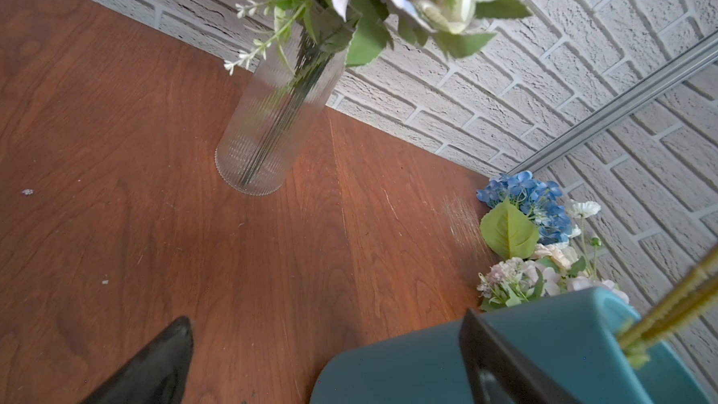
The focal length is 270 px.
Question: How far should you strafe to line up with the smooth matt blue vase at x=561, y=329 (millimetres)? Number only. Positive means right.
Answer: +95

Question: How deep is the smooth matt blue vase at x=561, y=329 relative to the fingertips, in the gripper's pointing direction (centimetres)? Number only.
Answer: 0.9

